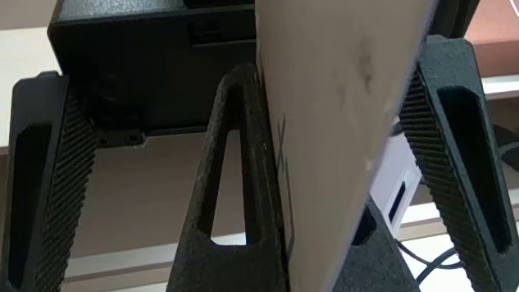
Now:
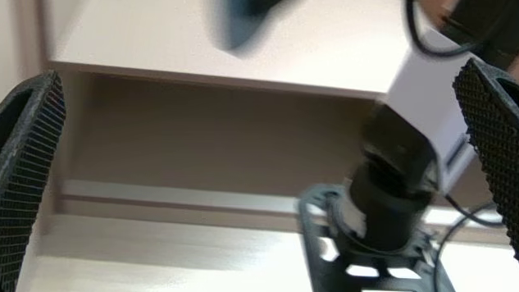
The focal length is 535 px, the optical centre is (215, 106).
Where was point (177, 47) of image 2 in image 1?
hidden
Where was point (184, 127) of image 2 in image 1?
[109, 182]
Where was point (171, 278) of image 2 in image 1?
out of view
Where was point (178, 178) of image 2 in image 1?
[113, 239]
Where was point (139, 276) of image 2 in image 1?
out of view
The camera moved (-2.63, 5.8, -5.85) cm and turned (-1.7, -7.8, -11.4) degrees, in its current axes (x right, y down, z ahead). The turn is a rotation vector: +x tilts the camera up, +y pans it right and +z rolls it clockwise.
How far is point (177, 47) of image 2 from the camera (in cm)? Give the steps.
Match in image 1: hidden, so can't triangulate
Estimated depth ≈ 108.5 cm
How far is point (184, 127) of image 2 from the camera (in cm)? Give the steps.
Match in image 1: (109, 182)
Lens distortion: small
Corrected for the turn = (109, 182) rotated by (1.7, 7.8, 11.4) degrees = (172, 150)
Parallax in y = 150 - 127 = 23 px
Pixels from centre = 150 - 106 = 44 px
Depth = (focal length · move down - pixels from centre · move ahead) / parallax = (535 · 5.8 - 44 · (-5.85)) / 23 = (3103 - (-257.4)) / 23 = 3360.4 / 23 = 146.1 cm
